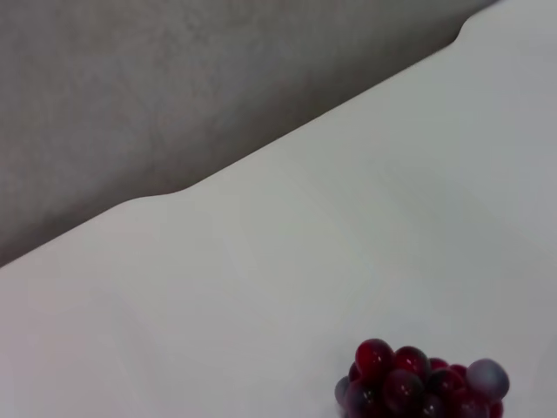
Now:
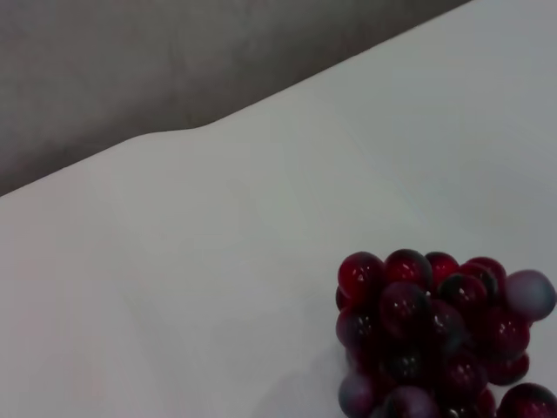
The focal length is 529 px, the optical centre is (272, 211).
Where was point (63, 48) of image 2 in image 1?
[60, 136]
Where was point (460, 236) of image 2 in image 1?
[395, 285]
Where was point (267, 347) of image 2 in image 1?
[244, 388]
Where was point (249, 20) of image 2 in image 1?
[218, 101]
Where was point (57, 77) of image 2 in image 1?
[55, 159]
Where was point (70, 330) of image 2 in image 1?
[80, 381]
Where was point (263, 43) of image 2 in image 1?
[230, 117]
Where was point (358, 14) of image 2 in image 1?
[310, 88]
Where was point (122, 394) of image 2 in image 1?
out of view
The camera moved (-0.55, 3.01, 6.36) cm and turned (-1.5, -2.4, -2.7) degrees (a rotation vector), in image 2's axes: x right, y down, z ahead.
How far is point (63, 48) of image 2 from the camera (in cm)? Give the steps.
Match in image 1: (60, 136)
Lens distortion: small
With the camera's turn undone = (60, 136) rotated by (1.5, 2.4, 2.7) degrees = (88, 114)
Shift in y = 114 - 48 = 66 px
Pixels from centre = 114 - 211 = -97 px
Depth = (focal length * move down - pixels from centre * move ahead) / shift = (529 * 3.01 - (-97) * 6.36) / 66 = (1592.29 - (-616.92)) / 66 = 2209.21 / 66 = 33.5 cm
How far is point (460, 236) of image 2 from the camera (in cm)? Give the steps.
Match in image 1: (395, 285)
Lens distortion: small
With the camera's turn undone = (395, 285) rotated by (1.5, 2.4, 2.7) degrees = (415, 278)
Shift in x = 415 - 460 = -45 px
Pixels from centre = 415 - 272 = 143 px
Depth = (focal length * move right - pixels from centre * move ahead) / shift = (529 * (-0.55) - 143 * 6.36) / (-45) = (-290.95 - 909.48) / (-45) = -1200.43 / (-45) = 26.7 cm
